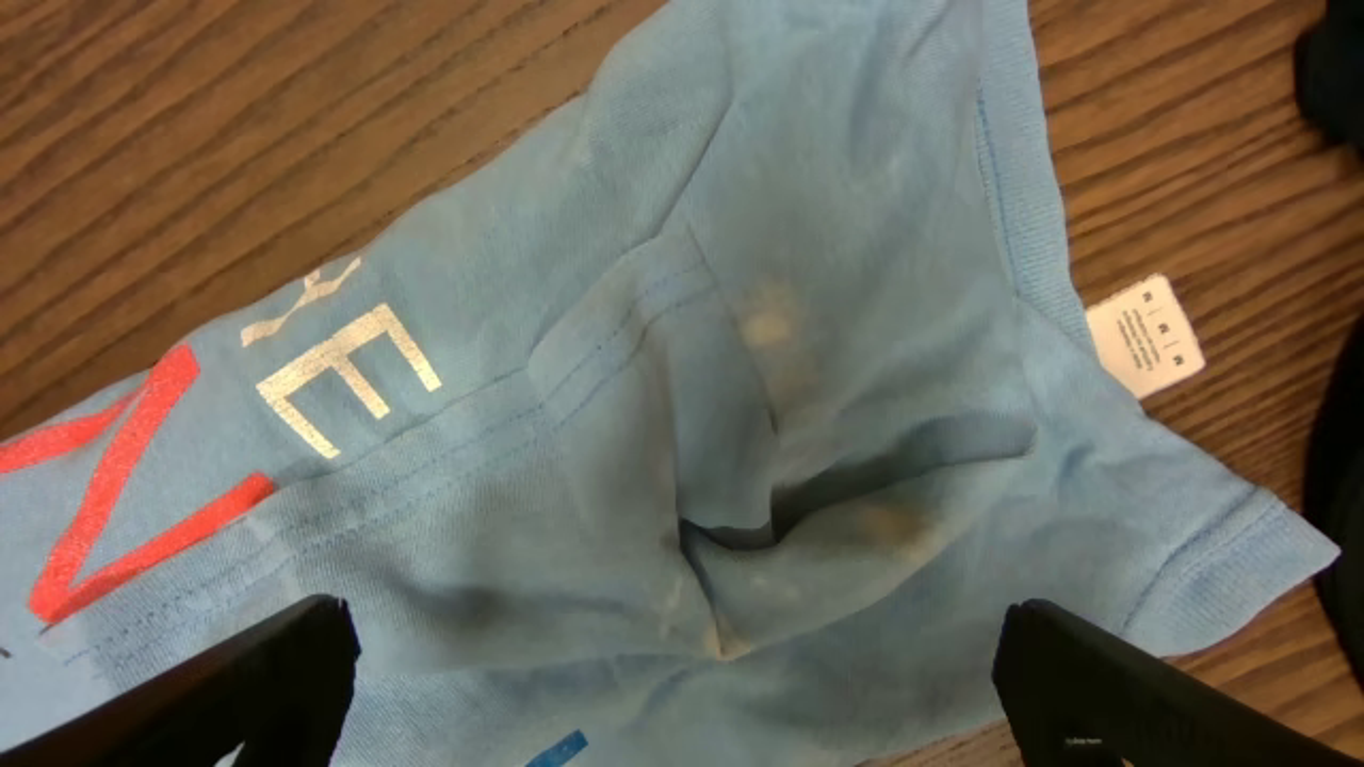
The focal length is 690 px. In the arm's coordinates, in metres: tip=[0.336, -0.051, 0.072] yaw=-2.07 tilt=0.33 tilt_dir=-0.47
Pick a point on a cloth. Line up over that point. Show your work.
Cloth: at (685, 429)
Where the gripper would land: (678, 507)
Error right in the image: about 0.002 m
Error up in the image: about 0.017 m
Image right, in the arm's axes = (cos(yaw), sin(yaw)) = (cos(-2.07), sin(-2.07)) = (-0.479, -0.878)
Image up, in the arm's axes = (-sin(yaw), cos(yaw)) = (0.878, -0.479)
Move = error right * image right + error up * image up = 0.002 * (-0.479, -0.878) + 0.017 * (0.878, -0.479) = (0.014, -0.010) m
New position = tip + move = (0.336, -0.051) + (0.014, -0.010) = (0.350, -0.061) m
Length of the move = sqrt(0.014^2 + (-0.010)^2) = 0.017 m
Lined up already (within 0.02 m)? 0.017 < 0.02, so yes
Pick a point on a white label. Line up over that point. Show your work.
White label: at (1139, 322)
Where the gripper would land: (678, 507)
Error right in the image: about 0.113 m
Error up in the image: about 0.043 m
Image right, in the arm's axes = (cos(yaw), sin(yaw)) = (cos(-2.07), sin(-2.07)) = (-0.479, -0.878)
Image up, in the arm's axes = (-sin(yaw), cos(yaw)) = (0.878, -0.479)
Move = error right * image right + error up * image up = 0.113 * (-0.479, -0.878) + 0.043 * (0.878, -0.479) = (-0.016, -0.120) m
New position = tip + move = (0.336, -0.051) + (-0.016, -0.120) = (0.320, -0.171) m
Length of the move = sqrt((-0.016)^2 + (-0.120)^2) = 0.121 m
Lined up already (within 0.02 m)? 0.121 >= 0.02, so no
